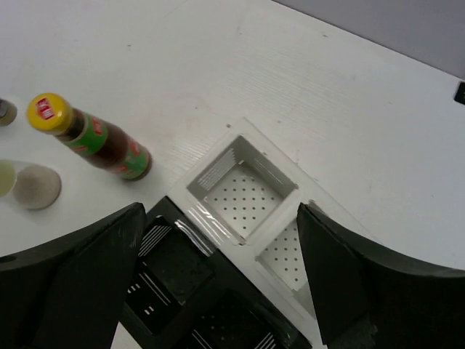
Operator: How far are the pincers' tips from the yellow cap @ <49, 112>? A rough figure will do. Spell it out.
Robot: seventeen centimetres
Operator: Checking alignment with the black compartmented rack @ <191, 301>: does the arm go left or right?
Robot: left
